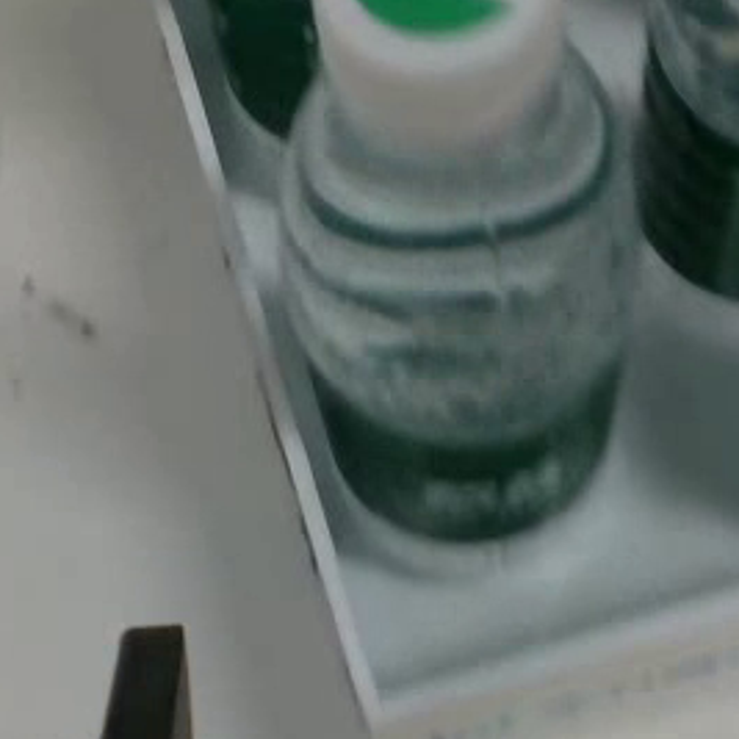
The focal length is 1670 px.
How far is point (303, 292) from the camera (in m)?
0.27
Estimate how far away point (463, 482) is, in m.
0.30
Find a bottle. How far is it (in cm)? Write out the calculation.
Location: (455, 203)
Edge pixels: (283, 211), (629, 211)
Span in pixels = 629 − 283 = 346 px
Real span ≈ 5.3 cm
Depth = focal length × real span ÷ span in pixels = 1670 × 5.3 ÷ 346 = 25.6 cm
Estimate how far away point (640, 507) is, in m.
0.37
